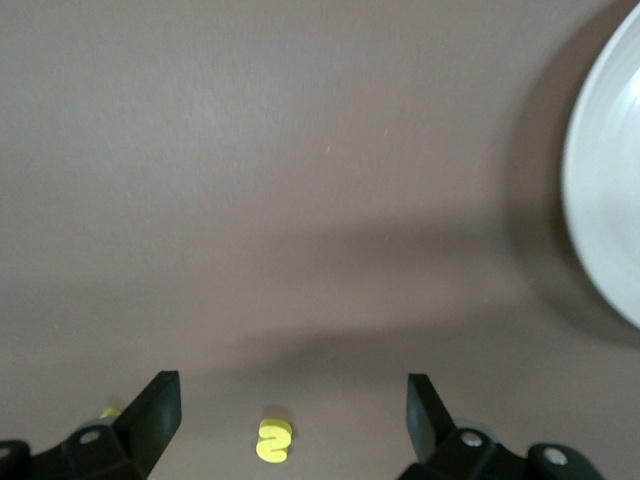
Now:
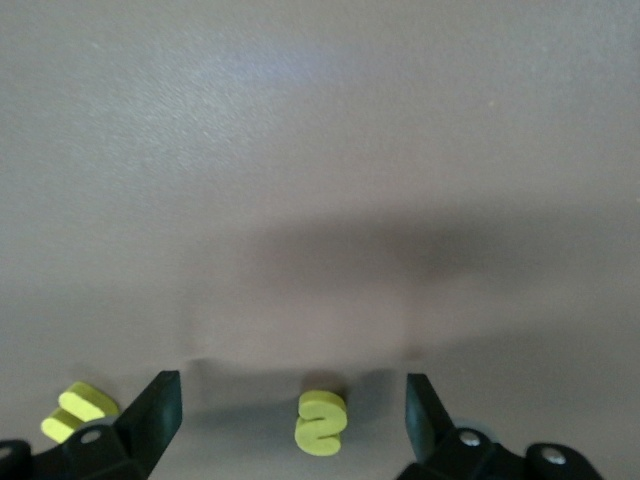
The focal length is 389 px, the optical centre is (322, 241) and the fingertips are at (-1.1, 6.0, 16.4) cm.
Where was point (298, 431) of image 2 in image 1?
[258, 445]
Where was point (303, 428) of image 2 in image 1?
[261, 444]
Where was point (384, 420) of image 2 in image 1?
[317, 440]
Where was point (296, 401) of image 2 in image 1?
[258, 424]
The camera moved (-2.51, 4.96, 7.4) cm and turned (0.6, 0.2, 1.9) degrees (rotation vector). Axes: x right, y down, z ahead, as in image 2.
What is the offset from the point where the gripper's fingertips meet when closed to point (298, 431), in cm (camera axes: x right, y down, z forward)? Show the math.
Match in image 1: (258, 445)
Lens distortion: small
Corrected for the turn = (258, 445) rotated by (-0.6, -0.2, -1.9) degrees = (263, 452)
Parallax in x = 263 - 298 = -35 px
Pixels from centre = 263 - 322 = -59 px
Depth = (focal length * move right - pixels from centre * move ahead) / parallax = (389 * (-2.51) - (-59) * 7.4) / (-35) = (-976.39 - (-436.6)) / (-35) = -539.79 / (-35) = 15.4 cm
Right of the camera = (x - centre x) * depth / focal length = (298 - 322) * 15.4 / 389 = -1.0 cm
Down from the camera = (y - centre y) * depth / focal length = (431 - 241) * 15.4 / 389 = 7.5 cm
From the fingertips = (right, down, depth) - fingertips = (-1.0, 7.5, 15.4) - (-1.1, 6.0, 16.4) = (0.1, 1.5, -1.0) cm
Between the fingers? maybe
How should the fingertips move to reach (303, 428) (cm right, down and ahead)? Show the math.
Match in image 1: (261, 444)
Lens distortion: small
Corrected for the turn = (261, 444) rotated by (-0.6, -0.2, -1.9) degrees = (266, 451)
Parallax in x = 266 - 303 = -37 px
Pixels from centre = 266 - 322 = -56 px
Depth = (focal length * move right - pixels from centre * move ahead) / parallax = (389 * (-2.51) - (-56) * 7.4) / (-37) = (-976.39 - (-414.4)) / (-37) = -561.99 / (-37) = 15.2 cm
Right of the camera = (x - centre x) * depth / focal length = (303 - 322) * 15.2 / 389 = -0.7 cm
Down from the camera = (y - centre y) * depth / focal length = (428 - 241) * 15.2 / 389 = 7.3 cm
From the fingertips = (right, down, depth) - fingertips = (-0.7, 7.3, 15.2) - (-1.1, 6.0, 16.4) = (0.4, 1.3, -1.2) cm
Between the fingers? maybe
